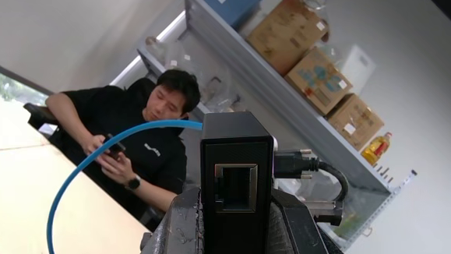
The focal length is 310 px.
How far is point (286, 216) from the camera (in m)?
0.08
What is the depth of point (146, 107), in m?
1.26
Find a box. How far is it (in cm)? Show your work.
Location: (316, 79)
Edge pixels: (300, 62), (340, 100)
Span in pixels = √((340 - 300)² + (100 - 62)²) = 55 px
Actual span ≈ 26.0 cm
Distance from the camera = focal length × actual span / span in pixels = 310 × 26.0 / 55 = 146.5 cm
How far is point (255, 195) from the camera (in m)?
0.09
